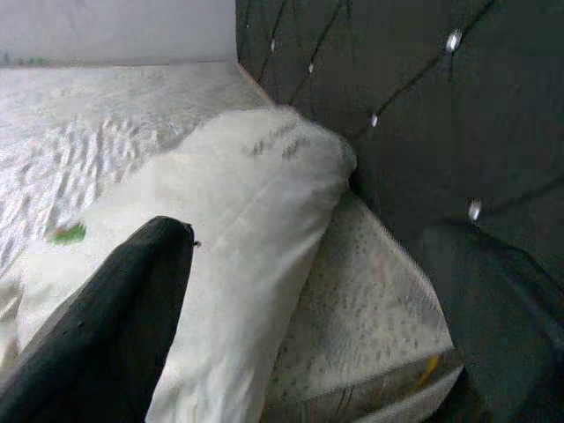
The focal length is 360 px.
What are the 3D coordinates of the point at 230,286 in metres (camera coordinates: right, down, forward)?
(-0.054, 0.081, 0.376)

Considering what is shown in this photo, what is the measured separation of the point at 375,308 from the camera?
0.532 m

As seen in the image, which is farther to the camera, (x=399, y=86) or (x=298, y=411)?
(x=399, y=86)

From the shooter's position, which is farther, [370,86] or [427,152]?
[370,86]

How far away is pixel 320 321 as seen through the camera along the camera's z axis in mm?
508

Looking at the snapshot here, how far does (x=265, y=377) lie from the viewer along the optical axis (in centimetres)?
36.1

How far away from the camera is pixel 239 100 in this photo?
1.128 m

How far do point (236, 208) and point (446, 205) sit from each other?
0.993ft

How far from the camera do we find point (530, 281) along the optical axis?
6.8 centimetres

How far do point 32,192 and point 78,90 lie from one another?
1.829 feet

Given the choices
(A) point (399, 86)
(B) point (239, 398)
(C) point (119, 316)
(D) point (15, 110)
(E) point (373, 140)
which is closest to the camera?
(C) point (119, 316)

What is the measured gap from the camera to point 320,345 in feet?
1.571

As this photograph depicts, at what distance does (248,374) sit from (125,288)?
0.311 metres

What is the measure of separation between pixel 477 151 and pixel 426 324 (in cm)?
25.0

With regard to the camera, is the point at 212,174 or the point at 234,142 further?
the point at 234,142

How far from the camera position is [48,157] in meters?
0.815

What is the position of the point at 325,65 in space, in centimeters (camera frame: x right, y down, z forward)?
(9.4, -31.2, 78.0)

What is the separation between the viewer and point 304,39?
85.4 cm

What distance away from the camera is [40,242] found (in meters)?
0.430

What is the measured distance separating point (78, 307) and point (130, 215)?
40.5 cm

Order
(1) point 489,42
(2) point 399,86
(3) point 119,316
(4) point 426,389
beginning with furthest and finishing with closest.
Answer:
(2) point 399,86, (4) point 426,389, (1) point 489,42, (3) point 119,316

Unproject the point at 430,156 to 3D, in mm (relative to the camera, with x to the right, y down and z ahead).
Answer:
(221, -78, 534)

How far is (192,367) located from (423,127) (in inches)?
17.61
